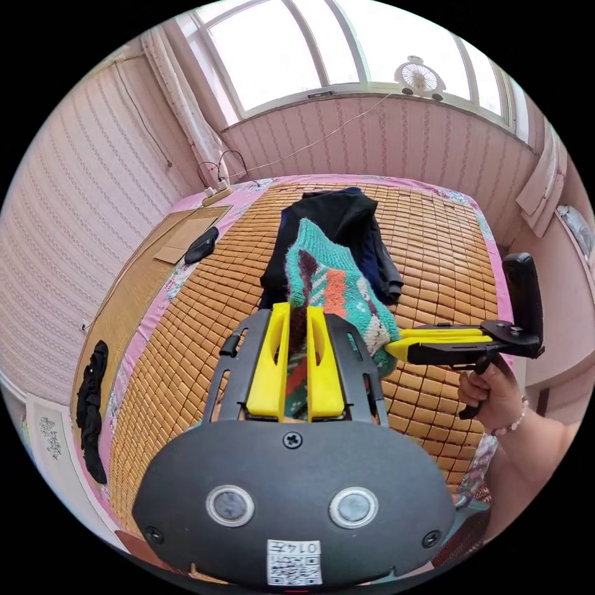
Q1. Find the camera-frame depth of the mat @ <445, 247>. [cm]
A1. 37.1 cm

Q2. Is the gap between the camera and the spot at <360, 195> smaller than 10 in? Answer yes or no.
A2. no

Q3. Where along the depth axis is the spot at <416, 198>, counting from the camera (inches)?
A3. 19.6 in

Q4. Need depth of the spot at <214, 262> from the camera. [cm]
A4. 59.3 cm

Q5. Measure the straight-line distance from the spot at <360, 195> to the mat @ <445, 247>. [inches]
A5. 11.1 in

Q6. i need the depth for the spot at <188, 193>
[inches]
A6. 54.0 in

